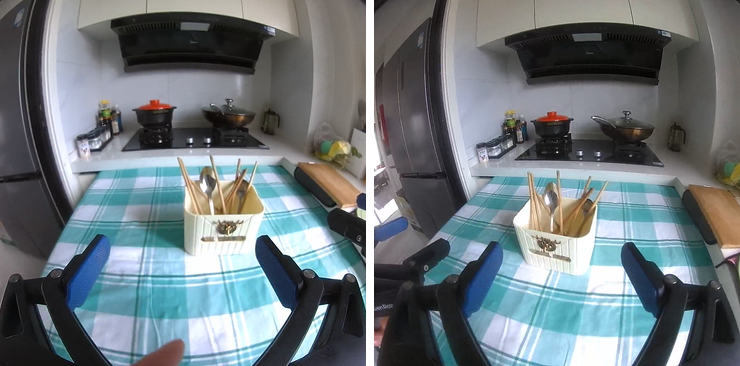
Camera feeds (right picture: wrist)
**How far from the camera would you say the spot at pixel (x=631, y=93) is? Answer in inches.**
About 39.5 in

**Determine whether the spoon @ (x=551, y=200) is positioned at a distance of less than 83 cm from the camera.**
Yep

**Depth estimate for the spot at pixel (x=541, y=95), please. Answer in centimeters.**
About 116.6 cm

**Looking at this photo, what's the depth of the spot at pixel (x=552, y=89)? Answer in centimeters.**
About 113.1 cm

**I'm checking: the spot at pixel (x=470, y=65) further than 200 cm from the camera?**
Nope

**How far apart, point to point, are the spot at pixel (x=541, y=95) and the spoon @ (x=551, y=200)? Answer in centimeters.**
About 103.1 cm

